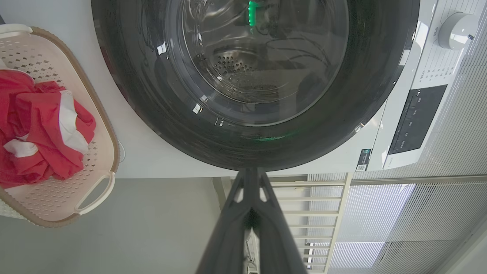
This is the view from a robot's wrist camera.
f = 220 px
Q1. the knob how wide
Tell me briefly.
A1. Probably around 5.5 centimetres.

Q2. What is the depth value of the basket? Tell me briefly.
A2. 38.4 centimetres from the camera.

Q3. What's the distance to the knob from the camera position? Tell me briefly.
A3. The knob sits about 32.5 centimetres away.

